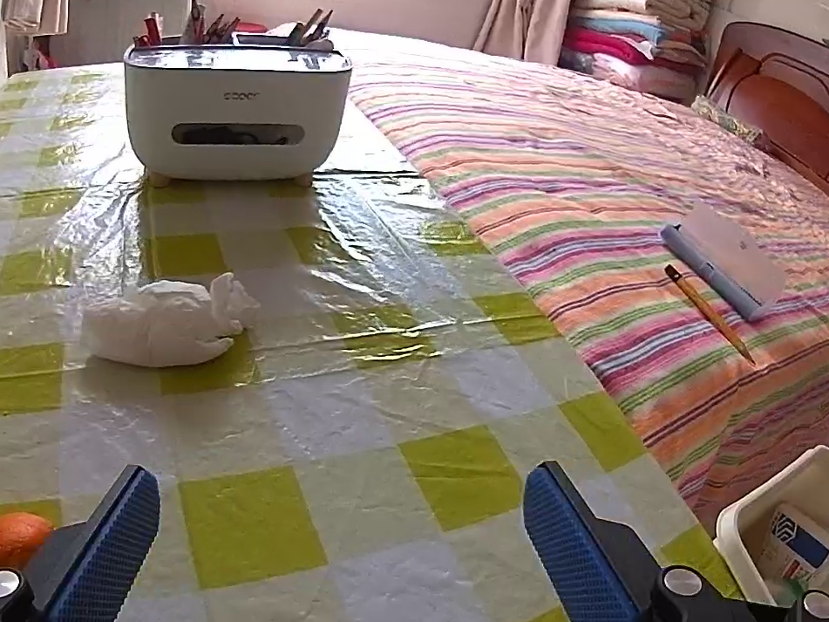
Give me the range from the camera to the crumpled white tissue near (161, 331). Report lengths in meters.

approx. 0.278 meters

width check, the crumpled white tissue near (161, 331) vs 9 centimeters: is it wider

no

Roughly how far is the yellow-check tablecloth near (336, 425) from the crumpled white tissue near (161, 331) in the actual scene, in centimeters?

approx. 10.6 centimeters

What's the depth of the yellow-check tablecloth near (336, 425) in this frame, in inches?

approx. 11.0 inches

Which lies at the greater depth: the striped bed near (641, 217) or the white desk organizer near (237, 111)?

the striped bed

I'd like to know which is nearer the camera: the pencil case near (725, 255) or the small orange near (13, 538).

the small orange

